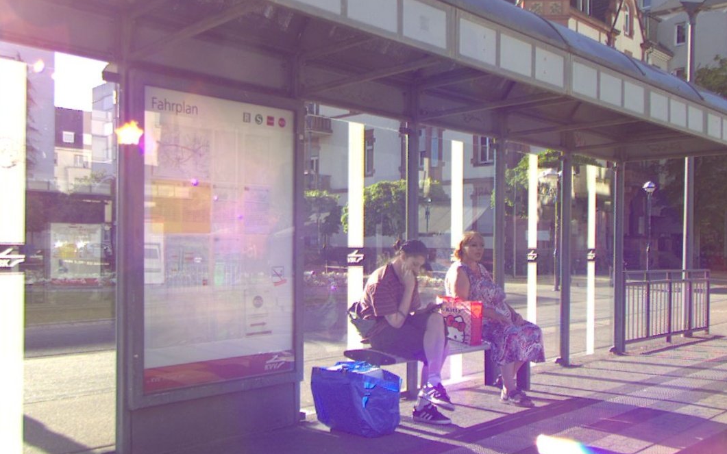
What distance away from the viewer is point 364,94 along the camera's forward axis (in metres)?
5.33

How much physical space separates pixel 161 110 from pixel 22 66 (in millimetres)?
793

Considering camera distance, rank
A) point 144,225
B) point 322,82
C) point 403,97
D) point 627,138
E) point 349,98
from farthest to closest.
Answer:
point 627,138, point 403,97, point 349,98, point 322,82, point 144,225

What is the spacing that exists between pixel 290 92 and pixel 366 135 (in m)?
0.84

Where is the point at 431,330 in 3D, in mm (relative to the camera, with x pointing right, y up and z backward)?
(442, -665, -4604)

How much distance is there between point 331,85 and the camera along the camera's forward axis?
4.91 meters

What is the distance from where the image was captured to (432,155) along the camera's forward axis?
4045 cm

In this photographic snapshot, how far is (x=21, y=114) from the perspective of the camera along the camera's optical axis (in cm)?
340

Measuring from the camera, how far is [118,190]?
381 cm

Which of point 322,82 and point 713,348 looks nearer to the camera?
point 322,82

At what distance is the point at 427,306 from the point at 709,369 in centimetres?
350

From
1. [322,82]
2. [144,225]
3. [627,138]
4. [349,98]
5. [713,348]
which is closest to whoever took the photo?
[144,225]

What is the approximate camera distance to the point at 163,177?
393cm

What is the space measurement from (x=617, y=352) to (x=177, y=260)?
595 cm

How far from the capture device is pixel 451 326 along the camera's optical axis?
4.89 m

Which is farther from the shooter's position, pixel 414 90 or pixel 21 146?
pixel 414 90

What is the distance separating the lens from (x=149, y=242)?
3.83 meters

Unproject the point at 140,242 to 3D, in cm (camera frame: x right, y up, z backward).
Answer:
(-127, -8, -374)

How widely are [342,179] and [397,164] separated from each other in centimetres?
487

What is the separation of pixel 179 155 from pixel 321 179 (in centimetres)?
4352

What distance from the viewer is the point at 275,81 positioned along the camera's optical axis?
15.4ft

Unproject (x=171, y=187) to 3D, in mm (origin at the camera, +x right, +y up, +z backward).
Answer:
(-1146, 224, -3955)

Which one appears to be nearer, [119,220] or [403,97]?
[119,220]
